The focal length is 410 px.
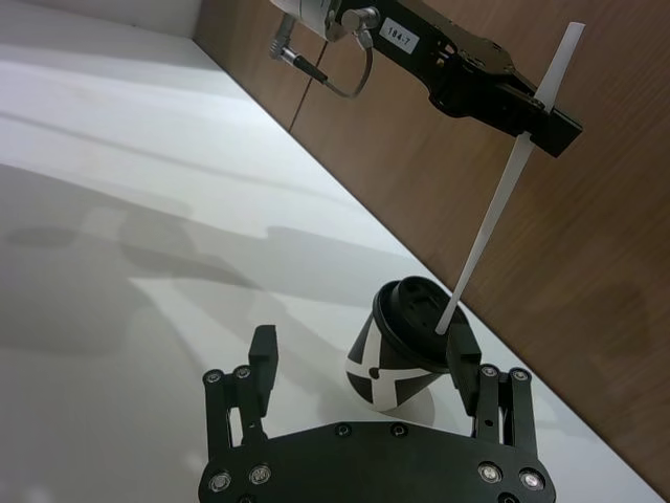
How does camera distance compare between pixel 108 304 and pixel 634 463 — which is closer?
pixel 108 304

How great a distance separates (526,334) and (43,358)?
50.4 centimetres

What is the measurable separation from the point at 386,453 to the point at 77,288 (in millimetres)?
318

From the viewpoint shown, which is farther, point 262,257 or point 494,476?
point 262,257

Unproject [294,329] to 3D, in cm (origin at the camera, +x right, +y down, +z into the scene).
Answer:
(-4.1, 7.6, 40.3)

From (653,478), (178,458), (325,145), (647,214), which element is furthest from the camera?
(325,145)

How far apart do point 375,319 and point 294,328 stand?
10.9 centimetres

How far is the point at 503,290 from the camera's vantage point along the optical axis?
0.529m

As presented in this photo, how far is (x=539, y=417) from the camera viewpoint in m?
0.462

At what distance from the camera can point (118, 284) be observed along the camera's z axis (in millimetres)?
354

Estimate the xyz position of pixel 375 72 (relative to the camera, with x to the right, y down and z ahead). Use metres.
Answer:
(0.056, -0.260, 0.597)

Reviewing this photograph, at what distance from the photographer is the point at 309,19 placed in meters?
0.222

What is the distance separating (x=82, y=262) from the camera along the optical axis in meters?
0.354

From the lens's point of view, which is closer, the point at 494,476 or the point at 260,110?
the point at 494,476

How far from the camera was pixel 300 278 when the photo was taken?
18.21 inches

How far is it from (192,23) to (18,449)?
0.864 metres

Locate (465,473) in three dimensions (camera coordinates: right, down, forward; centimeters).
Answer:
(3.4, 5.8, 10.8)

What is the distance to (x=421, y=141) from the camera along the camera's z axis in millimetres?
568

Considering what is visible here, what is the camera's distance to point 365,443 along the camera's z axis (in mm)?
117

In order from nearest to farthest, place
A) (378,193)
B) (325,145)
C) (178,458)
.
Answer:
(178,458) → (378,193) → (325,145)

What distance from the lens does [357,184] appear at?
0.656 meters

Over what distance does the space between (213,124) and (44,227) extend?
330mm

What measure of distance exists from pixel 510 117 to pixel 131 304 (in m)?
0.317
